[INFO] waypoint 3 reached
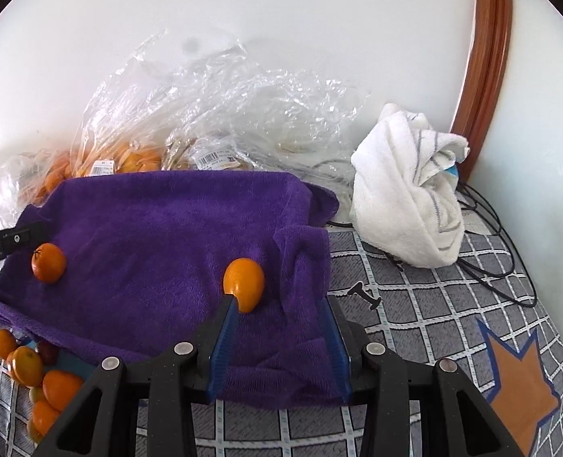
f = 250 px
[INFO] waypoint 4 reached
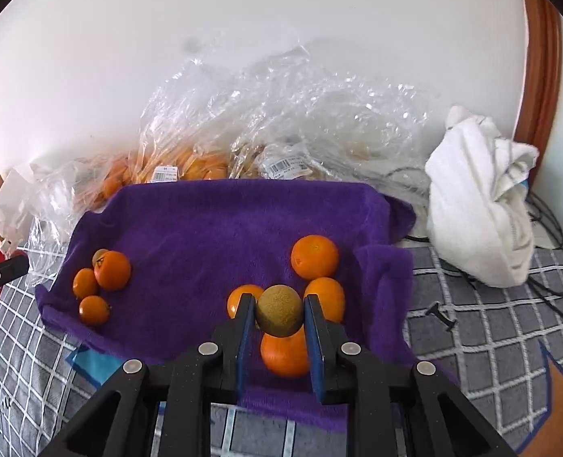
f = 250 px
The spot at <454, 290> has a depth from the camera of 7.1 inches.
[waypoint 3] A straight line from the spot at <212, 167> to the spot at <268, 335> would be 8.0 inches long.
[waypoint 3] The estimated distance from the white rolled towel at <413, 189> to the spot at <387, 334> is 5.1 inches.
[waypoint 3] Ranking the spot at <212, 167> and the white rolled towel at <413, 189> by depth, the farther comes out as the spot at <212, 167>.
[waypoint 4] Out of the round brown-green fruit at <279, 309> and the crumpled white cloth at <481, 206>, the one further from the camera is the crumpled white cloth.
